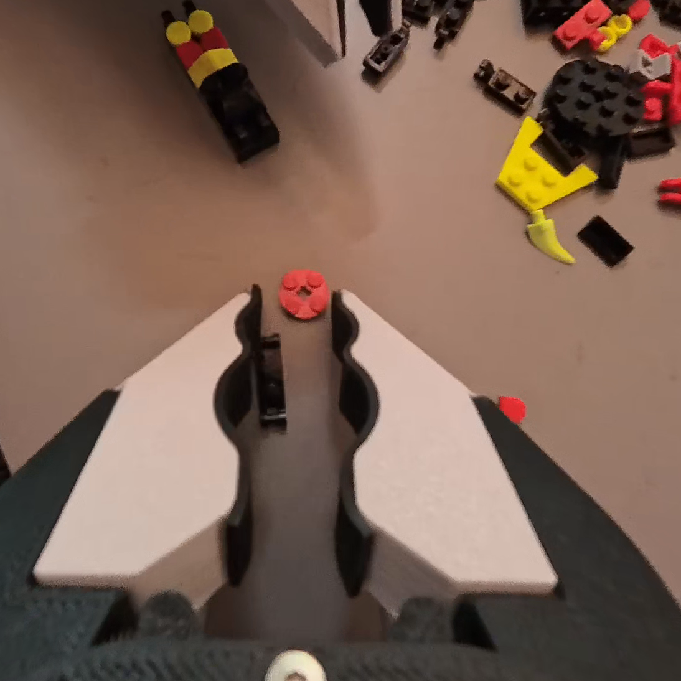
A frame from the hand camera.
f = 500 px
**Question:** Can you tell how far the point at (234, 339) is from the camera? Give it in millimetres. Answer in JSON.
**Answer:** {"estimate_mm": 106}

**Question:** What distance separates the point at (492, 548) from the camera? Give it in millimetres. Answer in JSON.
**Answer:** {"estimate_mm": 69}

**Question:** Report the point-to-point distance between the point at (429, 448) and the point at (492, 548). Give it in millimetres. Answer in JSON.
**Answer:** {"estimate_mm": 19}

